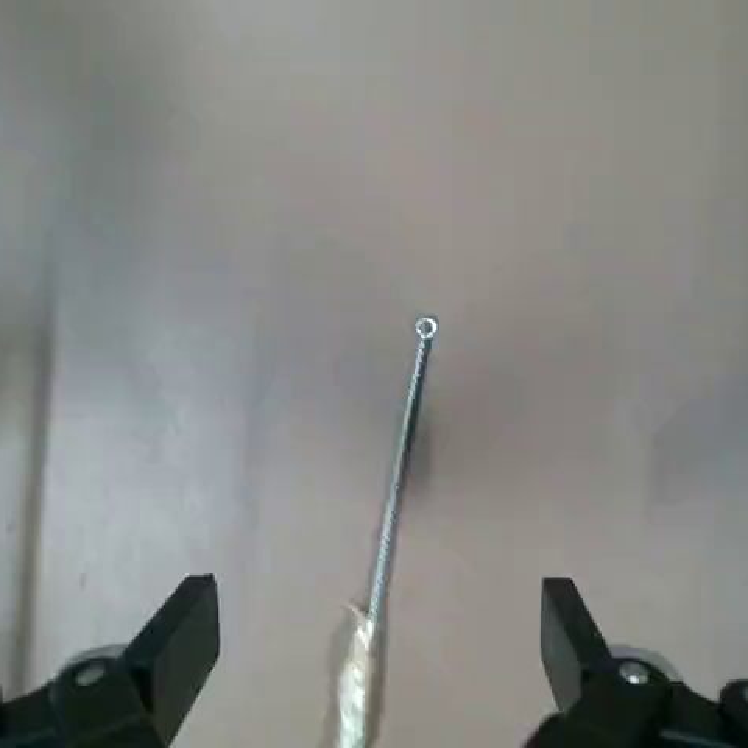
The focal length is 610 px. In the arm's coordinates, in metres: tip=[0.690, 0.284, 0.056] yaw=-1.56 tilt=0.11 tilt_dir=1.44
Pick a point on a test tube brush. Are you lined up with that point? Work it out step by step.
Test tube brush: pixel (399, 452)
Where the gripper would land: (406, 525)
Gap right in the image ≈ -0.003 m
Gap up in the image ≈ 0.025 m
Image right, in the arm's axes = (cos(yaw), sin(yaw)) = (cos(-1.56), sin(-1.56)) = (0.011, -1.000)
Image up, in the arm's axes = (-sin(yaw), cos(yaw)) = (1.000, 0.011)
Move = gap right × image right + gap up × image up = -0.003 × (0.011, -1.000) + 0.025 × (1.000, 0.011) = (0.025, 0.003) m
New position = tip + move = (0.690, 0.284) + (0.025, 0.003) = (0.715, 0.287) m
Distance to move = √(0.025² + 0.003²) = 0.025 m
Lined up (within 0.02 m)? 0.025 ≥ 0.02, so no
